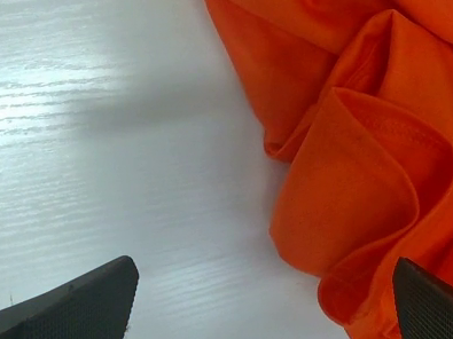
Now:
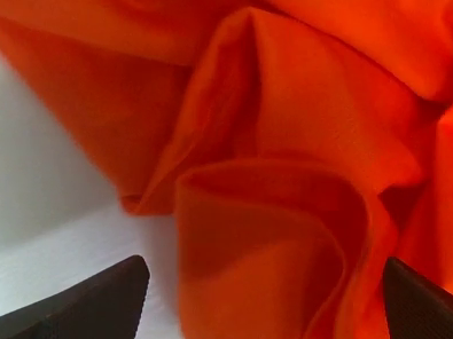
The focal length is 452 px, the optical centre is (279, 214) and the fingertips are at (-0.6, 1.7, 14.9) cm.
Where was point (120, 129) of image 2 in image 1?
[279, 94]
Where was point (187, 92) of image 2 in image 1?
[332, 71]
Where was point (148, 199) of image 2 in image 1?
[285, 148]
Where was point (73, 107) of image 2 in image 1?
[254, 68]
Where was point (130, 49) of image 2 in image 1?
[300, 34]
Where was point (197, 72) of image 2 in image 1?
[343, 56]
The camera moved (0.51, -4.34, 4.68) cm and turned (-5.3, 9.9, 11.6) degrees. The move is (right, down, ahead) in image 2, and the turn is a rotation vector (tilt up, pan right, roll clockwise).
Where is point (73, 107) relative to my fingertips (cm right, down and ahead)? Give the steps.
Match in image 1: (254, 68)
Lens distortion: small
Without the rotation = (254, 68) rotated by (5.3, -9.9, -11.6) degrees = (137, 32)
Shift in y = 32 - 107 = -75 px
Pixels from centre = 32 - 214 = -182 px
Depth = (focal length * move down - pixels from centre * move ahead) / shift = (452 * (-4.34) - (-182) * 4.68) / (-75) = (-1961.68 - (-851.76)) / (-75) = -1109.92 / (-75) = 14.8 cm
Right of the camera = (x - centre x) * depth / focal length = (73 - 279) * 14.8 / 452 = -6.7 cm
Down from the camera = (y - centre y) * depth / focal length = (107 - 214) * 14.8 / 452 = -3.5 cm
From the fingertips = (right, down, depth) - fingertips = (-6.7, -3.5, 14.8) - (-0.6, 1.7, 14.9) = (-6.1, -5.2, -0.1) cm
Between the fingers? no
